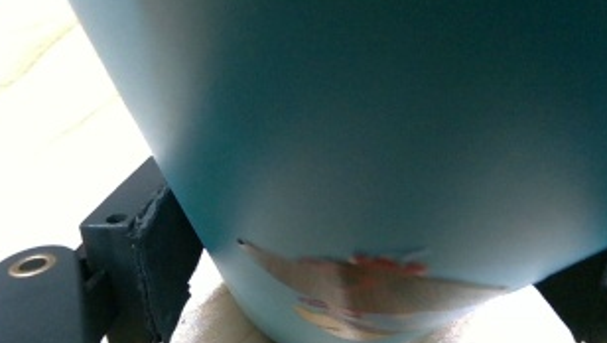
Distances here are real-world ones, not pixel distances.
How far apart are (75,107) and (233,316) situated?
90mm

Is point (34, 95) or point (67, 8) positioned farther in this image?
point (67, 8)

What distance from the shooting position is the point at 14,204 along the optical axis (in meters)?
0.125

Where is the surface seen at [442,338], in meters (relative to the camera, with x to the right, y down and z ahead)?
(0.037, 0.044, 0.109)

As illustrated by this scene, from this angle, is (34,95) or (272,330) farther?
(34,95)

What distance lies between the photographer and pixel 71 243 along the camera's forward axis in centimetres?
11.9

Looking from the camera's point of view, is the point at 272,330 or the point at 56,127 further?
the point at 56,127

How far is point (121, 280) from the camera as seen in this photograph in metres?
0.074

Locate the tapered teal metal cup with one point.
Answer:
(420, 125)

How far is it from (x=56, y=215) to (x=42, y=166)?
19mm

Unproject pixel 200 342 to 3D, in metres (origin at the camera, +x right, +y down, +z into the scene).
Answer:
(-0.025, 0.042, 0.106)

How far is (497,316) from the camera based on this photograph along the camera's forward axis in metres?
0.114

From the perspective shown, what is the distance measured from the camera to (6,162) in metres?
0.133

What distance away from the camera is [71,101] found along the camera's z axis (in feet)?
0.485

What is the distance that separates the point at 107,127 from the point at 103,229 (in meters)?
0.082

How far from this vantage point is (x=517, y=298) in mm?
117

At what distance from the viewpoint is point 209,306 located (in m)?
0.111
